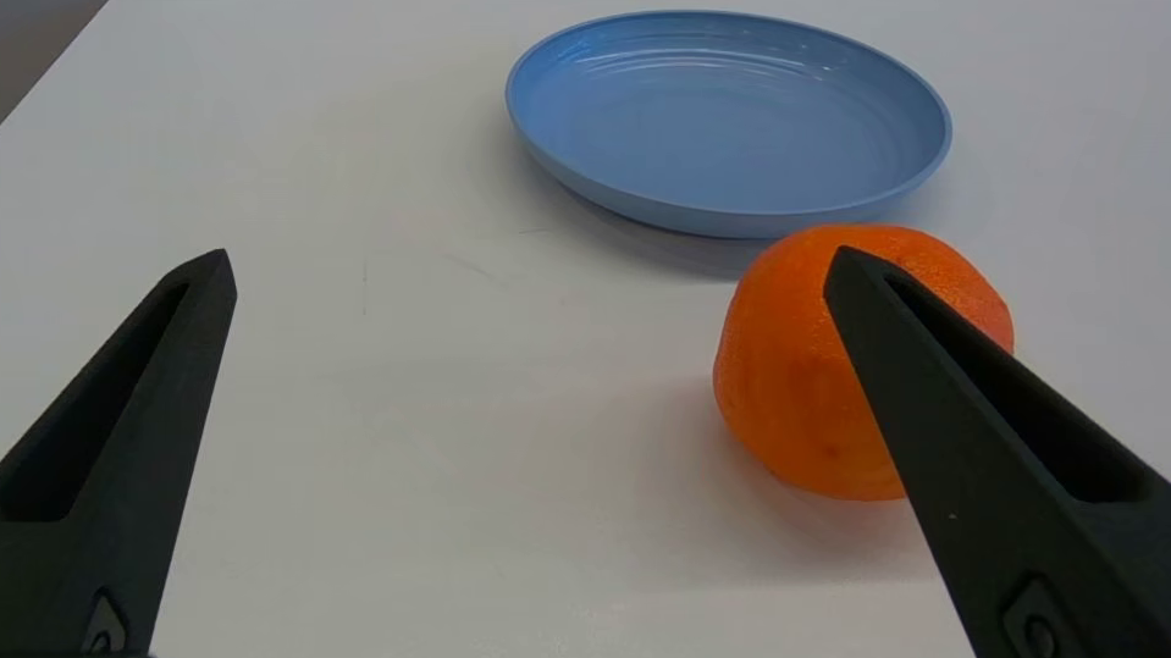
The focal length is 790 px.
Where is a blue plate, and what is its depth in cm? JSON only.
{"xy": [728, 122], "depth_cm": 39.5}
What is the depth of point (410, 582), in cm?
22.0
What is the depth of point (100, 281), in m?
0.32
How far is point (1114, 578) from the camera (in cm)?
6.6
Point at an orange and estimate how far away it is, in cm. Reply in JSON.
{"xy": [788, 385], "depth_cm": 21.3}
